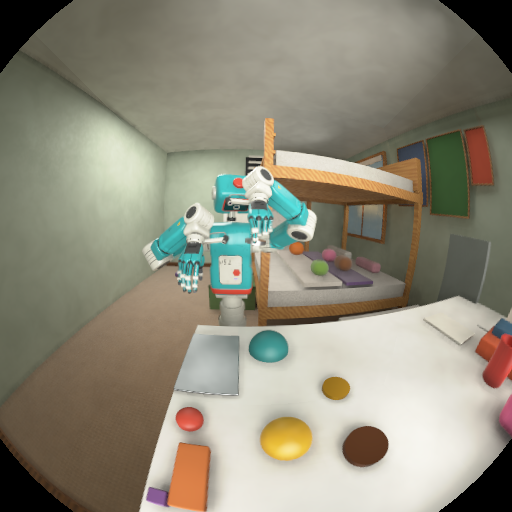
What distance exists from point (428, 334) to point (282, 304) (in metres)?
1.287

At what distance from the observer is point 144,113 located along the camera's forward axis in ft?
5.726

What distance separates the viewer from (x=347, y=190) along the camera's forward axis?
193.4 cm

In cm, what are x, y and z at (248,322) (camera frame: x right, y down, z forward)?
(-8.1, 71.5, 195.2)

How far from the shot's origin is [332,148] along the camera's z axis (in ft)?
10.363

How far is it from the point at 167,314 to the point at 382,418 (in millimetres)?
2207

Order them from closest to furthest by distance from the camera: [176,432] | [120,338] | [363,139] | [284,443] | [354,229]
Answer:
[284,443], [176,432], [120,338], [363,139], [354,229]

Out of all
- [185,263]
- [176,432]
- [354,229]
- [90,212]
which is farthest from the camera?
[354,229]

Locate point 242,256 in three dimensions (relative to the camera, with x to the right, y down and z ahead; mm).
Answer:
(-52, 2, 722)

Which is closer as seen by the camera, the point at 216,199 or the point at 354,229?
the point at 216,199

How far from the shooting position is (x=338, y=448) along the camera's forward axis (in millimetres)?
176

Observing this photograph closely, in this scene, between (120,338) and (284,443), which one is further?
(120,338)

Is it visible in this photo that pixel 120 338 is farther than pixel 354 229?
No

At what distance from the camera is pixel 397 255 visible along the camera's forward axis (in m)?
2.319

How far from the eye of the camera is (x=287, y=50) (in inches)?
34.80

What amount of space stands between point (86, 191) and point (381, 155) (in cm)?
418.7

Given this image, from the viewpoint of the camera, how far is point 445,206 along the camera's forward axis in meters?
1.324

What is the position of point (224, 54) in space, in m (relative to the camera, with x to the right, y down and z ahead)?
(-0.271, -1.736, 0.946)

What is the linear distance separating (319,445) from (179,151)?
4646mm

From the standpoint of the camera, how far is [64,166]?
100.3 cm

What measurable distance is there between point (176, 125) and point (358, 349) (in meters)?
3.356

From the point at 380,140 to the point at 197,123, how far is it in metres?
3.011

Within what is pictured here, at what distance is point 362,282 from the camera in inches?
67.14
